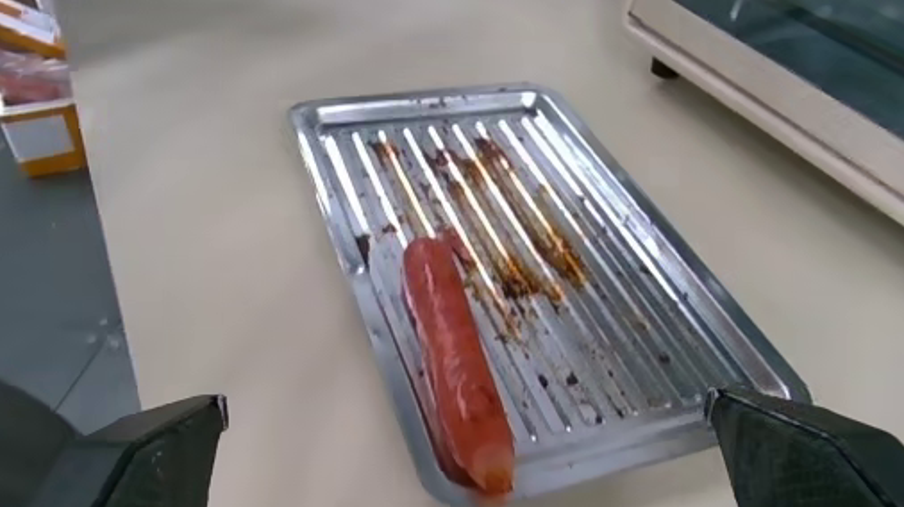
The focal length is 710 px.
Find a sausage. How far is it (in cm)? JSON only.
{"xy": [468, 406], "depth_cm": 20.7}
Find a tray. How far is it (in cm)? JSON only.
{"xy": [611, 331], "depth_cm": 26.0}
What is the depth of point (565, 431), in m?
0.223
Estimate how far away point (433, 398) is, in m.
0.221
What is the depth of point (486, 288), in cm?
27.0
